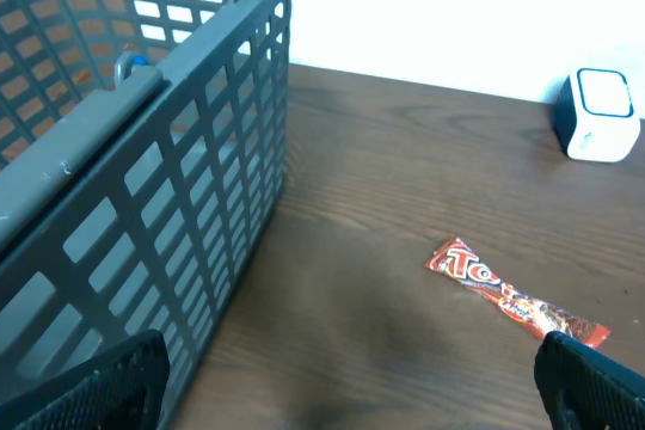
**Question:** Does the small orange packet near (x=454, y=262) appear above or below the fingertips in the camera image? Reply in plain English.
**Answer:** The small orange packet near (x=454, y=262) appears above the fingertips in the camera image.

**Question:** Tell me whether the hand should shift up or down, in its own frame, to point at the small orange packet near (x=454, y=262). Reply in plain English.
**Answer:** To aim directly at the small orange packet near (x=454, y=262), the end effector must shift, in its own frame, down.

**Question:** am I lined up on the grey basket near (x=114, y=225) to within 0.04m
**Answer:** No

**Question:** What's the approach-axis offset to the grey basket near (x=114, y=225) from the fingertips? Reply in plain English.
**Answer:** The approach-axis offset between the TCP and the grey basket near (x=114, y=225) is 6.7cm.

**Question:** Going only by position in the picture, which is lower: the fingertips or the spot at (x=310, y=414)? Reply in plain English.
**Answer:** In the picture, the spot at (x=310, y=414) appears lower than the fingertips.

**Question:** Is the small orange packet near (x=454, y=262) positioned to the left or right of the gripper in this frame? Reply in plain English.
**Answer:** To center on the small orange packet near (x=454, y=262), the arm must translate right.

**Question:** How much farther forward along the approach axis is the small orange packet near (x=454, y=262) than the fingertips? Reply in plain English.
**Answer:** The gripper's remaining advance to be level with the small orange packet near (x=454, y=262) is 28.4cm.

